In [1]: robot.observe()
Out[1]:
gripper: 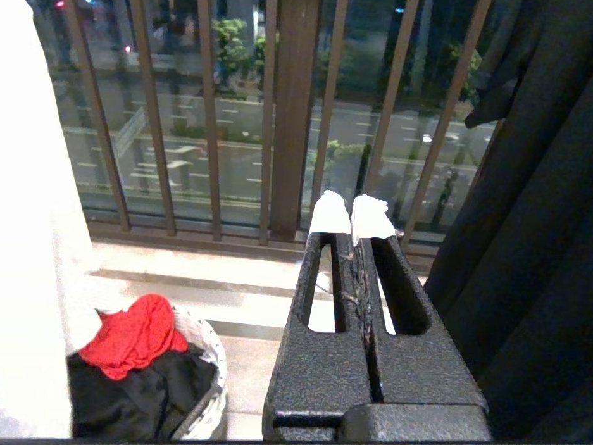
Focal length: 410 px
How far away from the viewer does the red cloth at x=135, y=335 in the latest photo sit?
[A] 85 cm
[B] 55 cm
A
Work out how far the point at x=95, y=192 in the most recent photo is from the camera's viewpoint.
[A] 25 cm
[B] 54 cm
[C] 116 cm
C
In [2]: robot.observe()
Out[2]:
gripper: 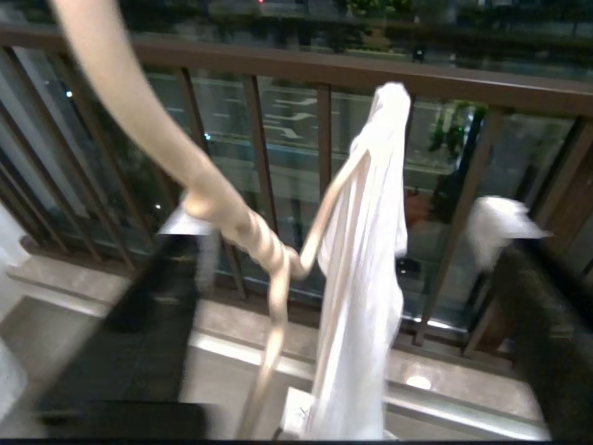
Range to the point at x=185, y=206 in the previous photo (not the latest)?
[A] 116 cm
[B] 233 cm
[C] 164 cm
A
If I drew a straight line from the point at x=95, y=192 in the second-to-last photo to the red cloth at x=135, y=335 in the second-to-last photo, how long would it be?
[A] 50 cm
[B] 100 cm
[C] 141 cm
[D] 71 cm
A
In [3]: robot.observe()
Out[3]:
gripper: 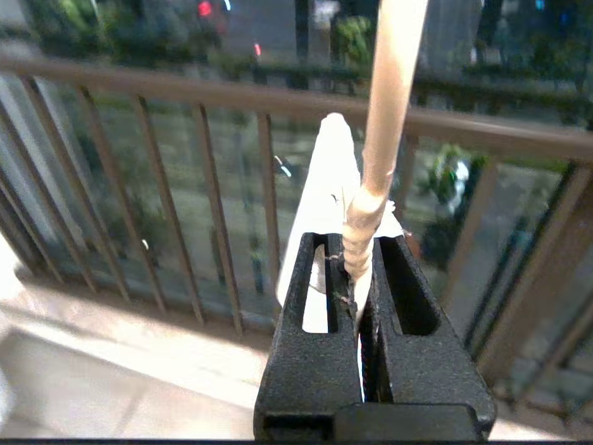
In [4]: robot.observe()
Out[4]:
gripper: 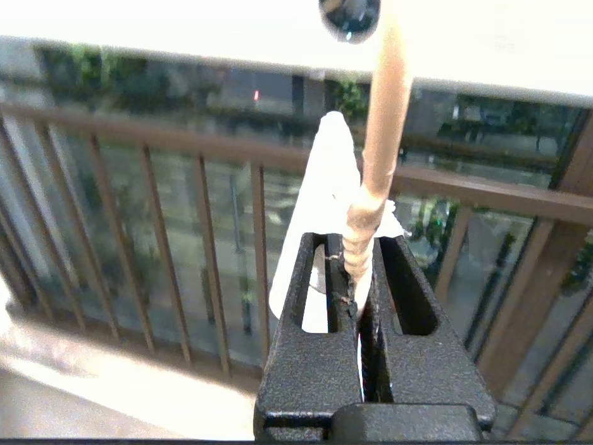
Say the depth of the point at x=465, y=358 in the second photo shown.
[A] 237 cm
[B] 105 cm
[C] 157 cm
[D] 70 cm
B
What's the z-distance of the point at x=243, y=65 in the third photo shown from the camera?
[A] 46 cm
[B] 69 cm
B
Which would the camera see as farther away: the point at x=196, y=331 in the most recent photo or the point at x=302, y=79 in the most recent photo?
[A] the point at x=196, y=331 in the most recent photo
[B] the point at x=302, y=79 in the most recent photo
A
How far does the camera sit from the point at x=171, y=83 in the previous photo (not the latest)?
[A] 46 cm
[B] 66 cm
B
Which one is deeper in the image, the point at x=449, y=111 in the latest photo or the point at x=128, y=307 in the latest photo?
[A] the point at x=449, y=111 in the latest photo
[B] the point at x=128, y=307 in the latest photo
B
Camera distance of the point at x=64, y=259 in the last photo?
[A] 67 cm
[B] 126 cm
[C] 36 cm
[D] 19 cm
B
